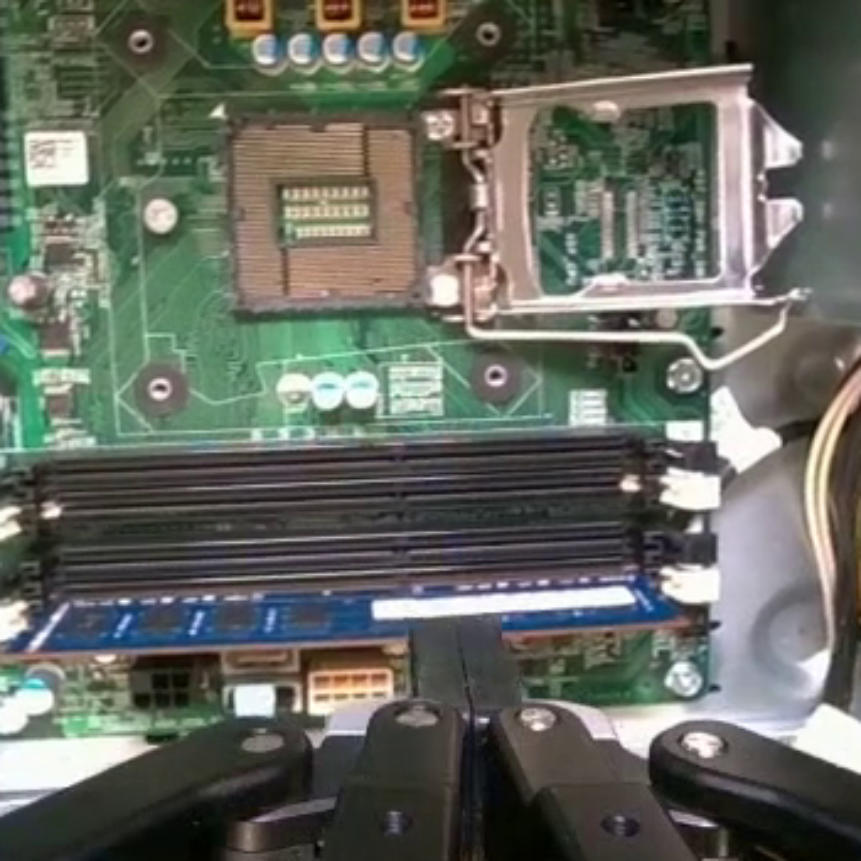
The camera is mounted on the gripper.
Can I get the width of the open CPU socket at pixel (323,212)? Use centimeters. Roughly 4 centimeters.
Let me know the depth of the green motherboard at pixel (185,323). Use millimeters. Roughly 216 millimeters.
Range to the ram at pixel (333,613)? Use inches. Roughly 8 inches.
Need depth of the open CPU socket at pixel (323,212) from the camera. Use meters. Roughly 0.21 meters.
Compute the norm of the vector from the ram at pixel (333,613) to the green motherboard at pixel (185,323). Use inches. Roughly 3 inches.
